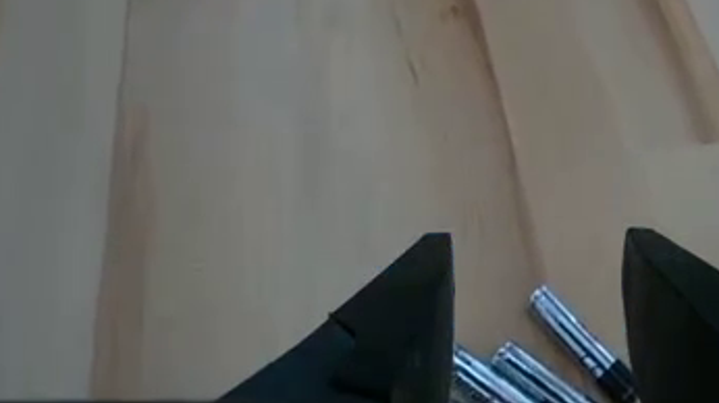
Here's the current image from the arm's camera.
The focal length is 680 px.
Operator: How far is the surface at [287, 113] from the surface at [192, 198]?
A) 0.6 in B) 0.4 in C) 1.1 in D) 1.8 in
Robot: D
Operator: If you measured straight from the surface at [597, 325] to the surface at [483, 86] with a ruler, what would you get?
A) 2.1 in B) 1.2 in C) 3.8 in D) 7.0 in
Robot: C
Operator: Give me the range from the camera to the surface at [287, 113].
A) 1.2 in B) 2.5 in C) 9.8 in D) 4.9 in
Robot: C
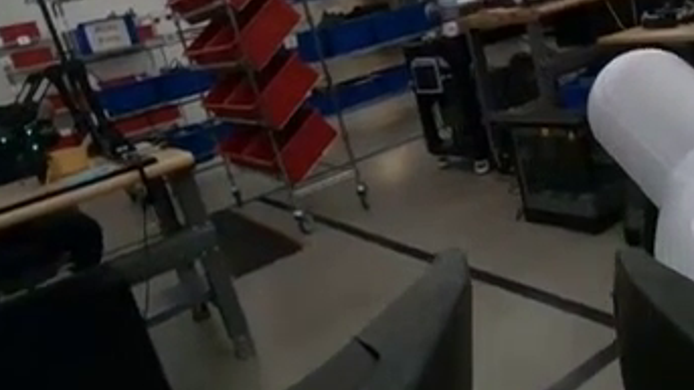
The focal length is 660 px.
Operator: How far is the surface at [164, 249] from the surface at [96, 304]?
A) 5.7 in B) 11.7 in C) 2.8 in
Robot: B
Operator: If you measured straight from the surface at [280, 15] to the surface at [599, 67] with a ruler, what would you get?
A) 14.9 in B) 25.0 in C) 70.2 in D) 41.9 in
Robot: C
Operator: Give me the range from the camera to the surface at [164, 249].
A) 98.3 in B) 194.0 in
Robot: A
